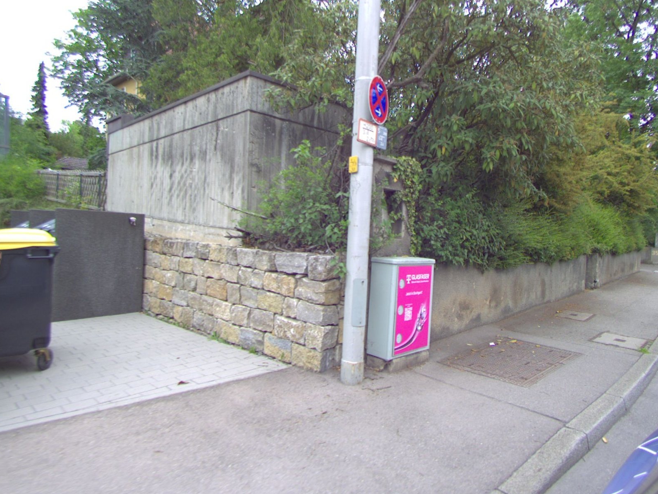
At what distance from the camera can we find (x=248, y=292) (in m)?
4.92

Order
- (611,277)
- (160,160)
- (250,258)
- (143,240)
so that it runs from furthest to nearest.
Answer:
(611,277), (160,160), (143,240), (250,258)

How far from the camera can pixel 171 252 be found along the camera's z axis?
649cm

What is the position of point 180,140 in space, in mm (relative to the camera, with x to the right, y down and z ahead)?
(-2557, -1768, 7003)

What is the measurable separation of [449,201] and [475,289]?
1580mm

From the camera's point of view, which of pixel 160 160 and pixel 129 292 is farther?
pixel 160 160

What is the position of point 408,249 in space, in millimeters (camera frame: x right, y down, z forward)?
(922, 31, 4791)

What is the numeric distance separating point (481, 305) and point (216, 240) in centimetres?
400

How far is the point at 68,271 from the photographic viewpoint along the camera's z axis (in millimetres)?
6129

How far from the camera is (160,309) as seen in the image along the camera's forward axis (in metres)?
6.64

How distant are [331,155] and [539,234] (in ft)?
12.9

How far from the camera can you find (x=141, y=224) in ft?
22.8

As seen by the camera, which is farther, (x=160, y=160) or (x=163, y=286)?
(x=160, y=160)

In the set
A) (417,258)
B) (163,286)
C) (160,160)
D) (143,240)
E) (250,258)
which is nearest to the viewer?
(417,258)

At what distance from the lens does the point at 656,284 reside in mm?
11633

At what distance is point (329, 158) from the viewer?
4276 mm

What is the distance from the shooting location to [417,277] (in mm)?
4331

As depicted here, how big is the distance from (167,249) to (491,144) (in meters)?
4.97

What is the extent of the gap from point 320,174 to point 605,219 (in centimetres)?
1070

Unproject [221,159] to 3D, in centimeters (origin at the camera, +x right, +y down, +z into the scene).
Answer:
(-162, -126, 611)

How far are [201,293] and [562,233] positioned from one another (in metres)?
6.42

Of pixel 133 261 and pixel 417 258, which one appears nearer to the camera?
pixel 417 258

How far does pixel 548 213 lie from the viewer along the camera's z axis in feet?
25.4
